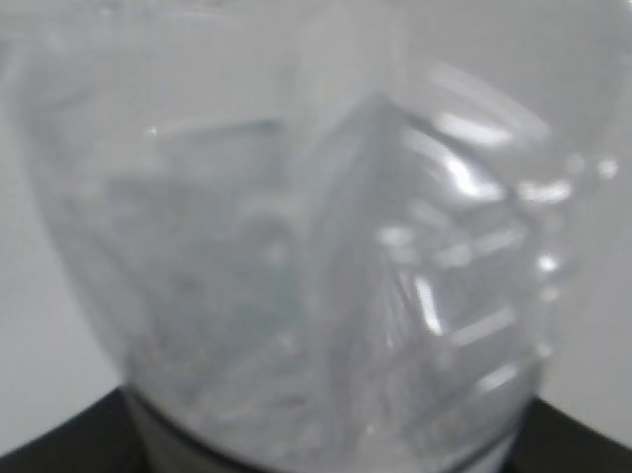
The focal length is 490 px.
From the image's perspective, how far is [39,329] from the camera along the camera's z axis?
1.249 feet

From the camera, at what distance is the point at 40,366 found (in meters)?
0.381

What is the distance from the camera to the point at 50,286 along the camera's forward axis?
0.384m

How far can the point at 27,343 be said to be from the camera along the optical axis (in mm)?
373

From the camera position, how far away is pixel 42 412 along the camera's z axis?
38.0 centimetres

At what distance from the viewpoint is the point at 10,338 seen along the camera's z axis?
361 mm

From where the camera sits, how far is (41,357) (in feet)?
1.252

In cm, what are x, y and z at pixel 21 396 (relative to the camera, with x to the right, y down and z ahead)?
(-21.7, 11.8, 37.0)

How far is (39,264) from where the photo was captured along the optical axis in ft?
1.252

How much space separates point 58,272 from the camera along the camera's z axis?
39.4 cm
